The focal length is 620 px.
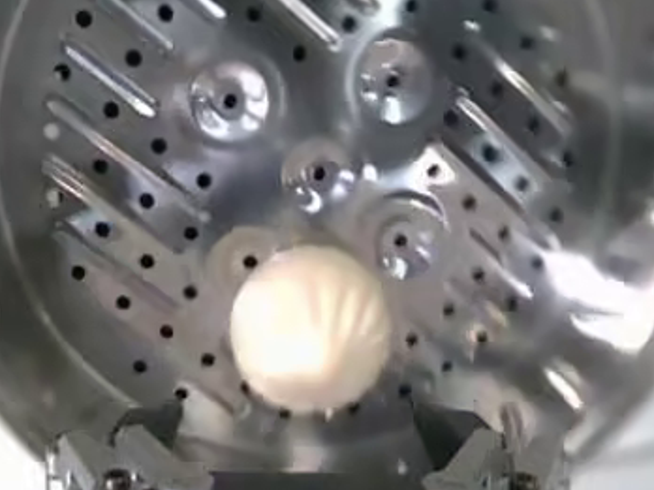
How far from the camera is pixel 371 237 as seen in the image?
29.6cm

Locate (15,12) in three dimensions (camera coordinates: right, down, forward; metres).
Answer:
(-0.121, -0.090, 0.235)

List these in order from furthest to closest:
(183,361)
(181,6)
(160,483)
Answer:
(183,361), (181,6), (160,483)

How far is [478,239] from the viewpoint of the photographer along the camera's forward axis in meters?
0.30

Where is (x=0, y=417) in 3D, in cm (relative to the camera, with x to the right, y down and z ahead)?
(-11.7, 6.2, 21.0)

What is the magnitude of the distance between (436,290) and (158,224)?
13.5 cm

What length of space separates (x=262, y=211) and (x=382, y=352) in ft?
0.27

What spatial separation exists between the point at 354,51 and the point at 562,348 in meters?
0.16

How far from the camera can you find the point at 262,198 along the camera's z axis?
0.28 meters

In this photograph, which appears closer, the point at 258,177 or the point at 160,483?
the point at 160,483

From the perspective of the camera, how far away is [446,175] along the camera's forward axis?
294 millimetres

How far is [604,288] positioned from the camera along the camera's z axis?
291mm

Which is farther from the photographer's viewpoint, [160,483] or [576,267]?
[576,267]

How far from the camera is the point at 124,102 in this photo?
0.860ft

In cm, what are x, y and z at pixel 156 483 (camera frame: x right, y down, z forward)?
(-4.1, 5.7, 14.4)

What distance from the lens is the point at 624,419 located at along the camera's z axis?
0.27m

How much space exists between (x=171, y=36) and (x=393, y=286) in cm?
15.0

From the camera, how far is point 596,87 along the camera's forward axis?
0.29 m

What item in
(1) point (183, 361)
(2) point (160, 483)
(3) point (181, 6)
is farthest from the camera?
(1) point (183, 361)

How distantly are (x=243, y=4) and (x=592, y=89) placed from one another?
0.16 metres

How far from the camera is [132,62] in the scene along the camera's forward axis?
259 millimetres

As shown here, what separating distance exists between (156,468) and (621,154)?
0.25 m

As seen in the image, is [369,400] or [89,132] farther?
[369,400]
